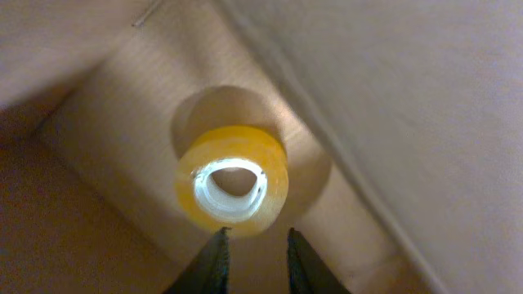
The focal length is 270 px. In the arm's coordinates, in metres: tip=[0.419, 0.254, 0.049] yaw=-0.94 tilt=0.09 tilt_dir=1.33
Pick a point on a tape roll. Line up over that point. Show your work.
Tape roll: pixel (237, 146)
Spot straight below the gripper: (263, 193)
Offset right in the image ≈ -0.012 m
Offset up in the image ≈ 0.024 m
Image right, in the arm's axes = (cos(yaw), sin(yaw)) = (cos(-0.94), sin(-0.94)) = (0.590, -0.808)
Image up, in the arm's axes = (-sin(yaw), cos(yaw)) = (0.808, 0.590)
Move = offset right × image right + offset up × image up = -0.012 × (0.590, -0.808) + 0.024 × (0.808, 0.590) = (0.012, 0.024) m
Target = tip + move = (0.419, 0.254) + (0.012, 0.024) = (0.431, 0.278) m
Distance to move = √(0.012² + 0.024²) = 0.027 m
Lined up before moving (within 0.02 m)? 0.027 ≥ 0.02, so no
